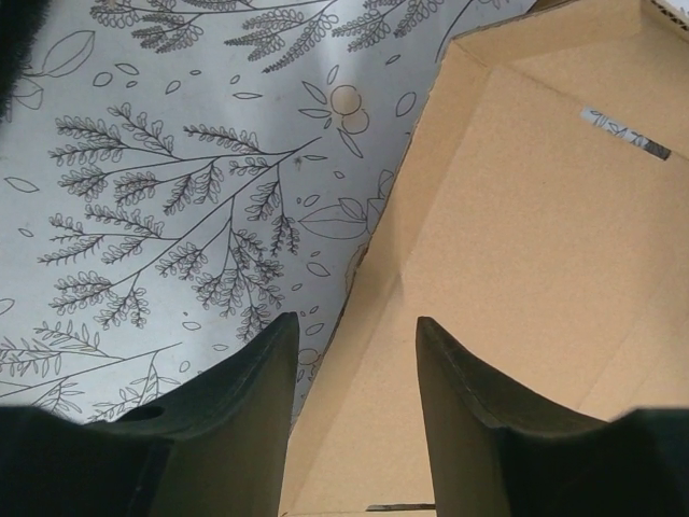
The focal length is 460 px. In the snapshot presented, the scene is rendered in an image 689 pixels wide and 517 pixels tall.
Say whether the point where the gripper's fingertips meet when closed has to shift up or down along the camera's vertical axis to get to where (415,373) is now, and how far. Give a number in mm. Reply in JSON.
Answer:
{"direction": "down", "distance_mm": 30}

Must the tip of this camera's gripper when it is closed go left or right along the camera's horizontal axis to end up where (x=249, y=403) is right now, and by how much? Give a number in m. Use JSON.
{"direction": "left", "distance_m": 0.022}

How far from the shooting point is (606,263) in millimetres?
190

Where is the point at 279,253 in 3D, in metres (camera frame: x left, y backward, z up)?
(0.025, -0.182, 0.002)

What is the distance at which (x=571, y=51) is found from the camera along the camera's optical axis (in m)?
0.142

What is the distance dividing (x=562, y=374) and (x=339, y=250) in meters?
0.123

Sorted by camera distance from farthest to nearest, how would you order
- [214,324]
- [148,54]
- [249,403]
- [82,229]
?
1. [214,324]
2. [82,229]
3. [148,54]
4. [249,403]

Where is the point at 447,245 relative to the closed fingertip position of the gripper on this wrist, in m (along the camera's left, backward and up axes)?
(-0.035, -0.028, 0.026)

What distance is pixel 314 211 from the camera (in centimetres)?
17.6

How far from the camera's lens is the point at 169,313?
188 millimetres

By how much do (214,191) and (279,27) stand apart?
6.0cm

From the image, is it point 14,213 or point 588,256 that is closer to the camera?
point 14,213

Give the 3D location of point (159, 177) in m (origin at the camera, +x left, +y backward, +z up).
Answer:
(0.065, -0.166, 0.029)

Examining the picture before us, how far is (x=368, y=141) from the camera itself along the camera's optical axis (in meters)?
0.168

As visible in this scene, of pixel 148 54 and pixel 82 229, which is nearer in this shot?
pixel 148 54

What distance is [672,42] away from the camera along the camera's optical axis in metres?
0.134

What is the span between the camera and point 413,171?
6.57 inches

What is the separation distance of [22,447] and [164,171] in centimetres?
14.5

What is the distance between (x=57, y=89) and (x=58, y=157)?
0.022 m

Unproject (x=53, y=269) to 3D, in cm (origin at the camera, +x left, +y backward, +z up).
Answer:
(10.8, -17.5, -0.4)

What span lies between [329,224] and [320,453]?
0.355 ft

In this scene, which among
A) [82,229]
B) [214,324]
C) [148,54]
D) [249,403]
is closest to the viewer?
[249,403]

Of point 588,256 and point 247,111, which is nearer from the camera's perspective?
point 247,111

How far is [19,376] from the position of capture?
0.632 feet

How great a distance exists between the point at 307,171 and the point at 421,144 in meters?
0.042

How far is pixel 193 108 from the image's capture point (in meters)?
0.158

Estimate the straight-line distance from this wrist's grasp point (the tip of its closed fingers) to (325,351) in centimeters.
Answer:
5.9
